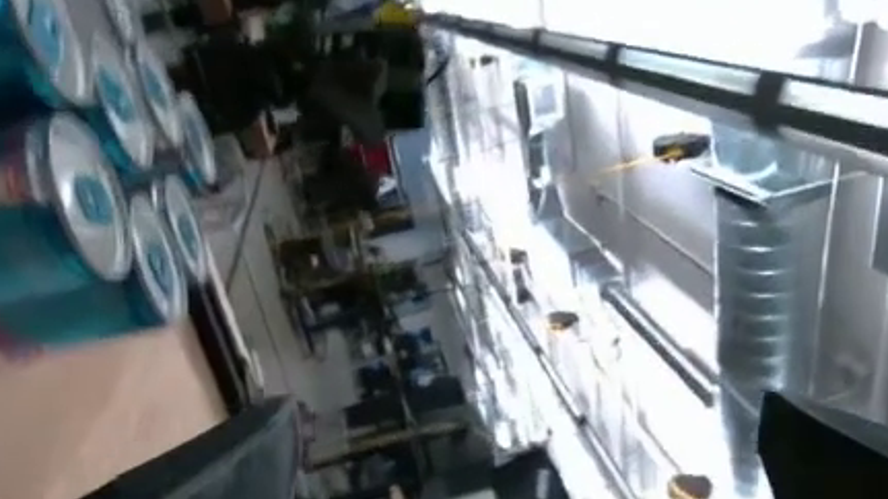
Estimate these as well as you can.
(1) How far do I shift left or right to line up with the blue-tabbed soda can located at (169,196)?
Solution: Left by 13.9 cm.
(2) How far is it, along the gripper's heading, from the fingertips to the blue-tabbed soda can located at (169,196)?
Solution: 20.2 cm.
